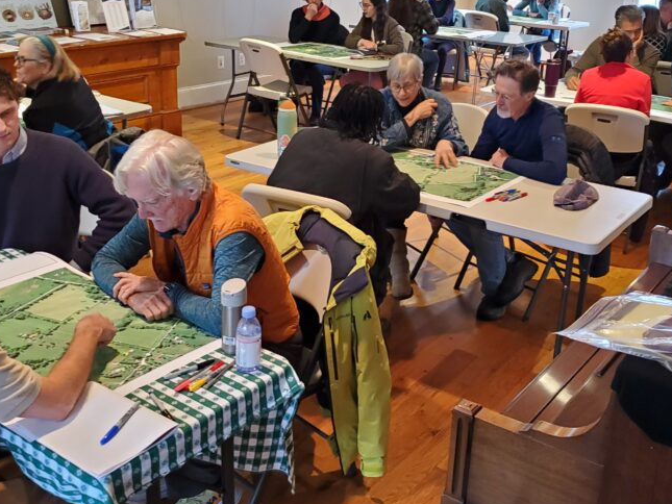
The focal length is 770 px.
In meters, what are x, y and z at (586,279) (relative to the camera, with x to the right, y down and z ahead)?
(0.90, 0.10, 2.74)

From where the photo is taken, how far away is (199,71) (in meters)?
6.93

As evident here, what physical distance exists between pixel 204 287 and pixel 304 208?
1.25 feet

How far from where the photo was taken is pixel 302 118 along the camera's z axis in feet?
19.7

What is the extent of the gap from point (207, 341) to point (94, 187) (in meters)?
0.83

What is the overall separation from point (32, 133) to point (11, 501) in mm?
1191

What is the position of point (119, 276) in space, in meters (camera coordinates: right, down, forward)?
(-0.55, 0.06, 1.98)

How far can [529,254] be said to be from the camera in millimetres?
4147

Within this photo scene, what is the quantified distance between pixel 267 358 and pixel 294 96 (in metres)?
4.12

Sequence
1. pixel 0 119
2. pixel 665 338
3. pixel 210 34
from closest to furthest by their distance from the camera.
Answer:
1. pixel 665 338
2. pixel 0 119
3. pixel 210 34

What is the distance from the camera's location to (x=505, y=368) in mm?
3056

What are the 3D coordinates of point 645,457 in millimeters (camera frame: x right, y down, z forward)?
(459, 305, 1144)

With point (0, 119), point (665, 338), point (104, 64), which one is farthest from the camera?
point (104, 64)

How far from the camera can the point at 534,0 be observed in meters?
9.01

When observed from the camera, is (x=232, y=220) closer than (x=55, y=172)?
Yes

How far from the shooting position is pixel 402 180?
267 cm

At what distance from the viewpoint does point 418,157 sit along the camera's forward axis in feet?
10.8

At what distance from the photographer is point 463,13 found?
8395 millimetres

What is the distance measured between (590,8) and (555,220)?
8.65 m

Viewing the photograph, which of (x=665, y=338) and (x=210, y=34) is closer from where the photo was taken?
(x=665, y=338)

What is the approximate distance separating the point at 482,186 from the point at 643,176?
1.92 meters

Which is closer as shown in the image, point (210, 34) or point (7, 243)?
point (7, 243)

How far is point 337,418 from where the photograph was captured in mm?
2216
